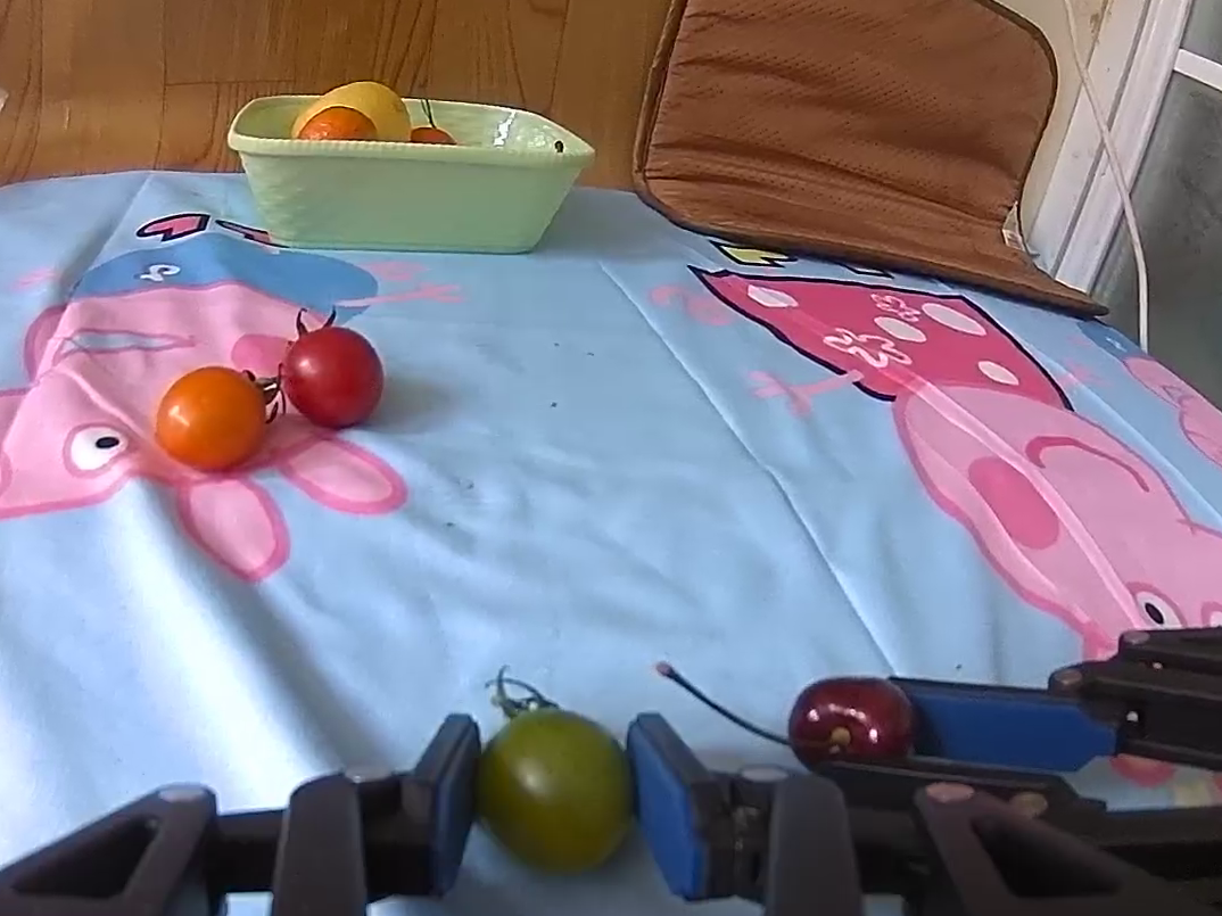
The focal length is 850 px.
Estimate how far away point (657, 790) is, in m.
0.13
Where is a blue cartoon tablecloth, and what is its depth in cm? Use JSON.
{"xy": [603, 486], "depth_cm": 24.8}
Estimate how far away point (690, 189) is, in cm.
55.7
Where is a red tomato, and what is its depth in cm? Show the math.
Position in the image: (332, 374)
Edges: (299, 413), (367, 340)
Apparent size = √((367 - 299)² + (413 - 340)²) = 100 px
Actual size ≈ 3.0 cm
Depth = focal length × actual size / apparent size = 850 × 3.0 / 100 = 25.5 cm
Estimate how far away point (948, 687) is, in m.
0.17
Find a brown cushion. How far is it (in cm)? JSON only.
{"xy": [848, 99], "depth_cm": 56.9}
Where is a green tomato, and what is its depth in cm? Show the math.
Position in the image: (554, 787)
Edges: (483, 749), (629, 833)
Apparent size = √((629 - 483)² + (833 - 749)²) = 168 px
Actual size ≈ 2.9 cm
Depth = focal length × actual size / apparent size = 850 × 2.9 / 168 = 14.7 cm
